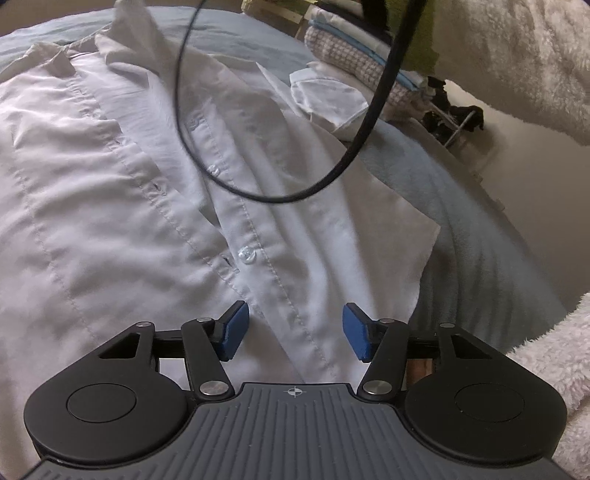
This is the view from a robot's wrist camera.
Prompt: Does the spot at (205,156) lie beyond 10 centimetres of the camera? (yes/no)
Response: Yes

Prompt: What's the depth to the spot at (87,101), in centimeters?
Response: 20.1 centimetres

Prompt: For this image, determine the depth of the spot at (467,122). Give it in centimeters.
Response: 105.3 centimetres

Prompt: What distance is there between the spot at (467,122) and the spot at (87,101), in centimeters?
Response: 140.9 centimetres

